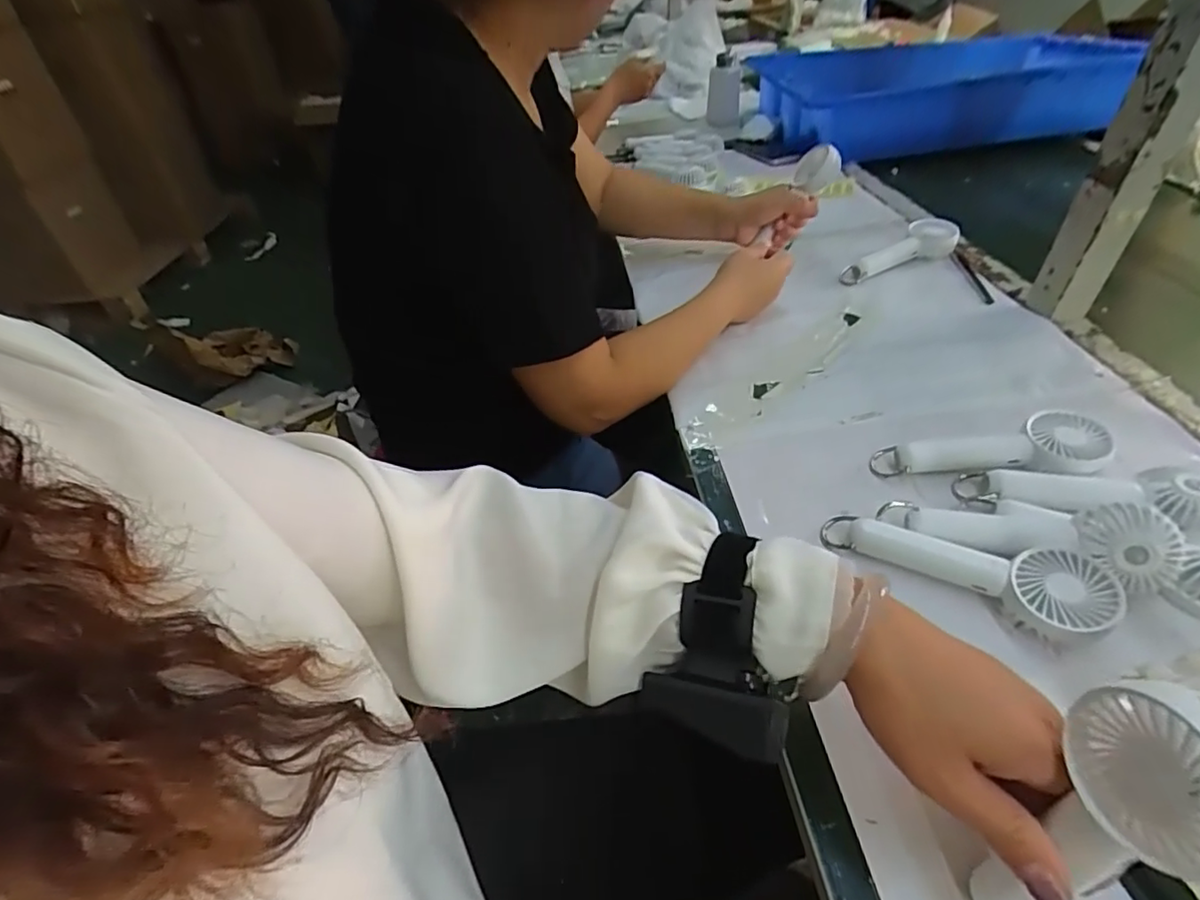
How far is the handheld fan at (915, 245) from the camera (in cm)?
71.8
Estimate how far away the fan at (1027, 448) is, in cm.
45.3
